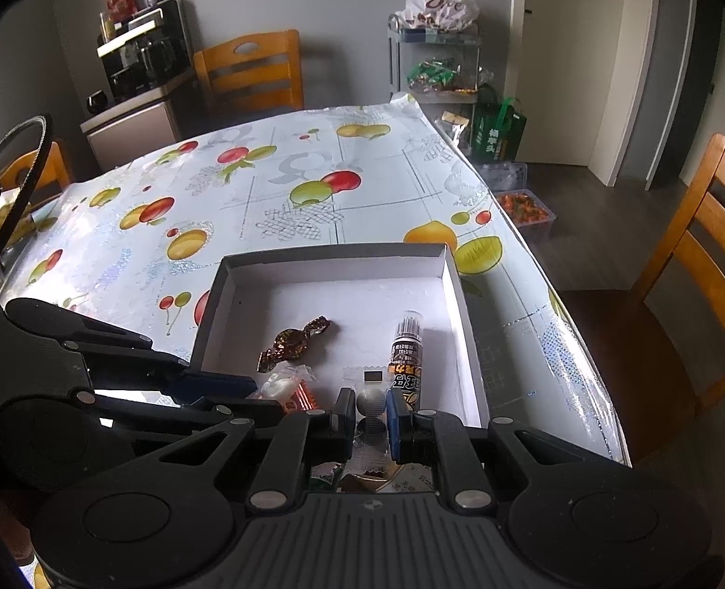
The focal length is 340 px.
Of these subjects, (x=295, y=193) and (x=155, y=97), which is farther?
(x=155, y=97)

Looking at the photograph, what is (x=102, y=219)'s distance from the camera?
17.99 inches

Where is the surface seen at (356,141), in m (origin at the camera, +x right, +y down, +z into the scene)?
(-0.010, -0.237, 0.499)

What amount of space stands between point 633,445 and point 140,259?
2.782ft

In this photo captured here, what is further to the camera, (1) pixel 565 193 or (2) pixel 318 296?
(1) pixel 565 193

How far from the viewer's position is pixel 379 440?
13.1 centimetres

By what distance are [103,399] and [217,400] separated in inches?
2.29

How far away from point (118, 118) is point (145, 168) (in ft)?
2.32

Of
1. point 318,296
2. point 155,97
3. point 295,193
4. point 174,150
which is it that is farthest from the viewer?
point 155,97

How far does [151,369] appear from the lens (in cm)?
14.2

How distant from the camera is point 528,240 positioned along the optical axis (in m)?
1.39

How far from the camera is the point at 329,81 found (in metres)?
1.27

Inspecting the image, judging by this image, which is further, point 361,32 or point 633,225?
point 633,225

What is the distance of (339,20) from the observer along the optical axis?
1063 mm

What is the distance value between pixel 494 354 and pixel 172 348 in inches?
10.75

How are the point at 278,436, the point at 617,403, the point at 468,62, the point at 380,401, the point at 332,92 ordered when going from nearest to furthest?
the point at 278,436
the point at 380,401
the point at 617,403
the point at 468,62
the point at 332,92

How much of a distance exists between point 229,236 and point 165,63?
1184 mm

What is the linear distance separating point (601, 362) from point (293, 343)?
24.84 inches

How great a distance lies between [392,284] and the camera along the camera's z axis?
0.970ft

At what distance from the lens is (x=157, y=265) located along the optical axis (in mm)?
356

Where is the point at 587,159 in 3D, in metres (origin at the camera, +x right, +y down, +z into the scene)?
(1.488, -0.927, 1.837)

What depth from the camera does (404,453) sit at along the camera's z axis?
0.09 metres

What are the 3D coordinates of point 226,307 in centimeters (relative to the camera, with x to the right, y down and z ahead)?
(-11.5, 1.0, 27.7)
